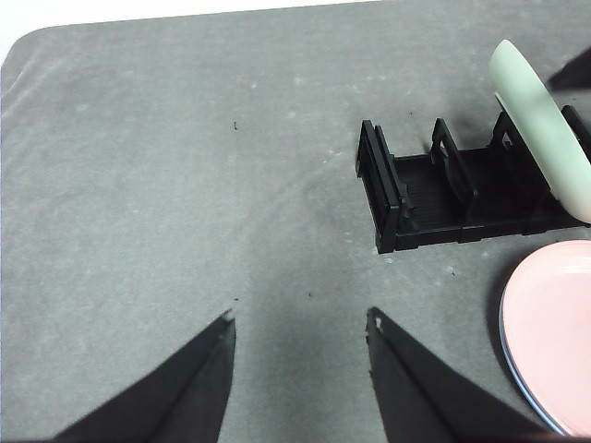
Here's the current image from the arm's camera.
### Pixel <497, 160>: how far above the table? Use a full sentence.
Pixel <497, 160> is 2 cm above the table.

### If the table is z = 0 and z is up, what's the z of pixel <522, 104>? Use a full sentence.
Relative to the table, the height of pixel <522, 104> is 14 cm.

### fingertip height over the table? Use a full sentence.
The fingertips are 26 cm off the table.

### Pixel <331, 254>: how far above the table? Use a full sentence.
Pixel <331, 254> is 0 cm above the table.

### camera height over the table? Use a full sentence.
The lens's height over the table is 38 cm.

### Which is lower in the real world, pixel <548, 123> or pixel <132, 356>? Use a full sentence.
The one that's lower is pixel <132, 356>.

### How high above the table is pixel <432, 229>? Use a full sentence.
Measured up from the table, pixel <432, 229> is at 2 cm.

